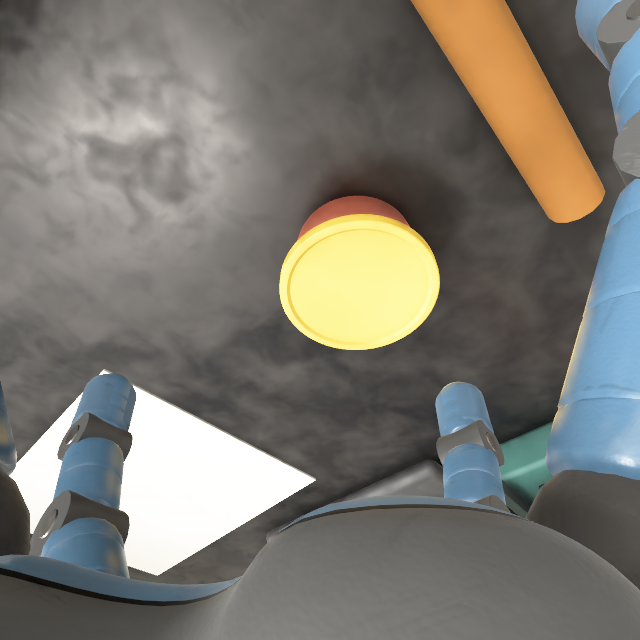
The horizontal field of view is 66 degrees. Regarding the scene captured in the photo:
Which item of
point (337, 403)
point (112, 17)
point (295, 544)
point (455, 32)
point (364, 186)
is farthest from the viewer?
point (337, 403)

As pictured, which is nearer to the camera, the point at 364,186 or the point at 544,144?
the point at 544,144

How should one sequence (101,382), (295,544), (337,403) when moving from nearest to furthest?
(295,544) → (101,382) → (337,403)

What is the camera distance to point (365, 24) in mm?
272

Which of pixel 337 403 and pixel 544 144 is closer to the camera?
pixel 544 144

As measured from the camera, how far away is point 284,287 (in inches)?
12.53

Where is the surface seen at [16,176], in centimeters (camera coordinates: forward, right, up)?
(32.8, -20.2, 9.5)

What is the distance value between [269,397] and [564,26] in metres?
0.359

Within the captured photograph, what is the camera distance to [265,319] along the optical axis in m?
0.408

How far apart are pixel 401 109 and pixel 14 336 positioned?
14.22 inches

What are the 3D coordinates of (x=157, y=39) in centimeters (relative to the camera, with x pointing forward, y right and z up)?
(27.6, -9.1, 15.7)

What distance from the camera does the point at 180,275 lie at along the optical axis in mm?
379

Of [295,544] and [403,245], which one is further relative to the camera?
[403,245]

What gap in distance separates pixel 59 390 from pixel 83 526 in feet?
1.189

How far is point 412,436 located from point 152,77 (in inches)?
15.52

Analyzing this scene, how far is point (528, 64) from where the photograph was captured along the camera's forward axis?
256 millimetres

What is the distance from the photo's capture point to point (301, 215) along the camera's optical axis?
1.137 ft

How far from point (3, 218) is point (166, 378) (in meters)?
0.183

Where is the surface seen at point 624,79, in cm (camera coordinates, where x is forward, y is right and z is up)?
(9.2, 5.7, 4.5)

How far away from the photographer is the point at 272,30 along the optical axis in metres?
0.273

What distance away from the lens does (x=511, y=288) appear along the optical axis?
388 millimetres

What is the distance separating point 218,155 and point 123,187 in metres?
0.071

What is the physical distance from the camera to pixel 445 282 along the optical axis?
384 mm
